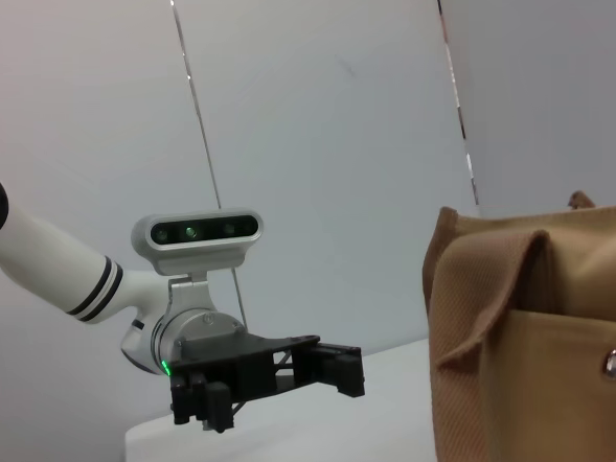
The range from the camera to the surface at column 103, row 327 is 81 cm.
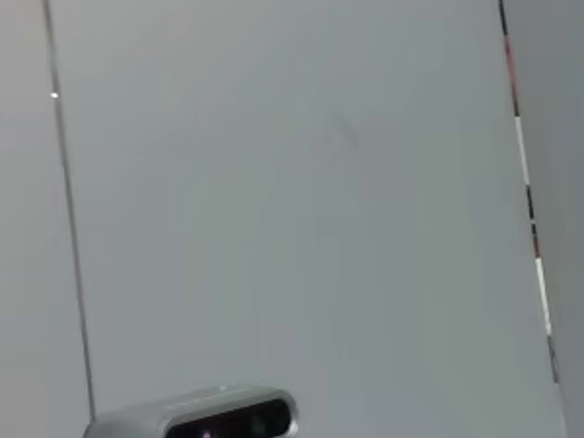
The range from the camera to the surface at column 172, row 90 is 95 cm.
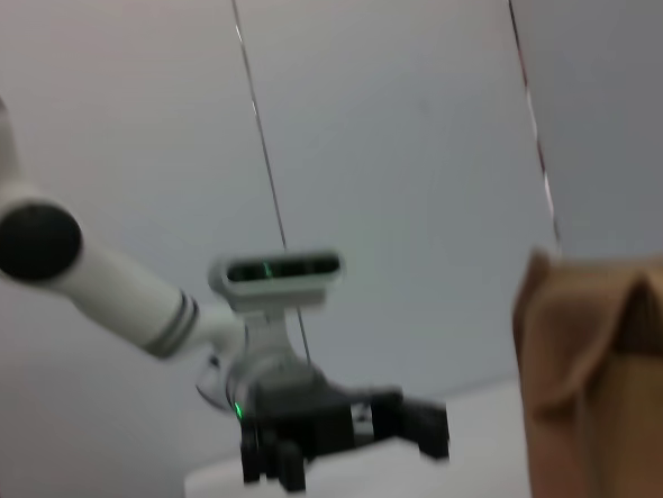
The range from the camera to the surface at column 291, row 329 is 90 cm.
